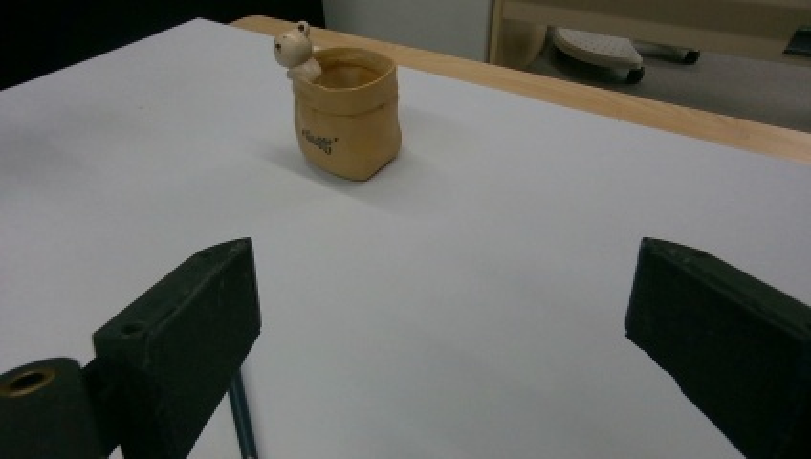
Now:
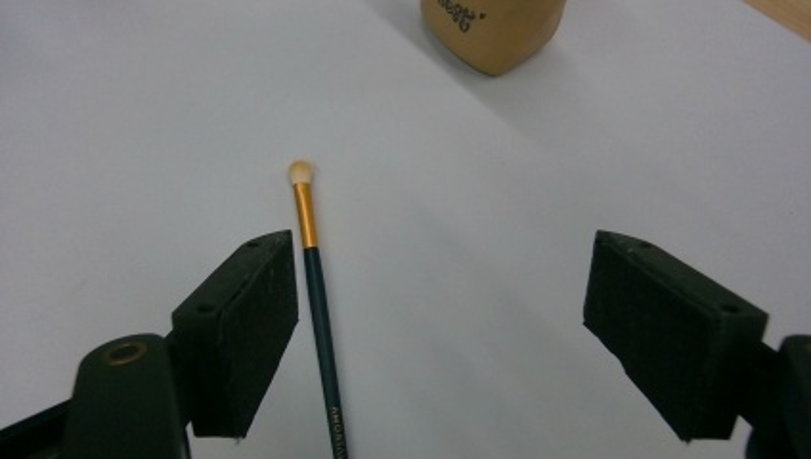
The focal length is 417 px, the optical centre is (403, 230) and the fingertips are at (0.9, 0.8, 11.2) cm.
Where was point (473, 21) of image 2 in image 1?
[332, 145]
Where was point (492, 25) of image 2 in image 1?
[345, 144]
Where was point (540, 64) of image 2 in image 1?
[399, 165]
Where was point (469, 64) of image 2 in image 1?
[343, 176]
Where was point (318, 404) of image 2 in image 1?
[235, 449]
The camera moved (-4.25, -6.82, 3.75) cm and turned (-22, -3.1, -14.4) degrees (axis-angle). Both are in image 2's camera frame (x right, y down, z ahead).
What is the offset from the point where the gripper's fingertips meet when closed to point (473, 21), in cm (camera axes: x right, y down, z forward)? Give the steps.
Match in image 1: (332, 145)
Lens distortion: small
Without the rotation = (332, 145) rotated by (22, 3.1, 14.4) degrees = (394, -59)
Disparity in y = -59 − 21 = -80 px
Pixels from centre = -59 − 230 = -289 px
Depth = (focal length × move down − pixels from centre × move ahead) / disparity = (417 × (-6.82) − (-289) × 3.75) / (-80) = (-2843.94 − (-1083.75)) / (-80) = -1760.19 / (-80) = 22.0 cm
Right of the camera = (x − centre x) × depth / focal length = (473 − 403) × 22.0 / 417 = 3.7 cm
Down from the camera = (y − centre y) × depth / focal length = (21 − 230) × 22.0 / 417 = -11.0 cm
From the fingertips = (right, down, depth) − fingertips = (3.7, -11.0, 22.0) − (0.9, 0.8, 11.2) = (2.8, -11.8, 10.8) cm
Would the fingertips close on that exact spot? no
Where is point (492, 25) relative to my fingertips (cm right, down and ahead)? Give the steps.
Match in image 1: (345, 144)
Lens distortion: small
Without the rotation = (345, 144) rotated by (22, 3.1, 14.4) degrees = (409, -57)
Disparity in x = 409 − 492 = -83 px
Pixels from centre = 409 − 403 = 6 px
Depth = (focal length × move right − pixels from centre × move ahead) / disparity = (417 × (-4.25) − 6 × 3.75) / (-83) = (-1772.25 − 22.5) / (-83) = -1794.75 / (-83) = 21.6 cm
Right of the camera = (x − centre x) × depth / focal length = (492 − 403) × 21.6 / 417 = 4.6 cm
Down from the camera = (y − centre y) × depth / focal length = (25 − 230) × 21.6 / 417 = -10.6 cm
From the fingertips = (right, down, depth) − fingertips = (4.6, -10.6, 21.6) − (0.9, 0.8, 11.2) = (3.7, -11.4, 10.4) cm
Would the fingertips close on that exact spot? no
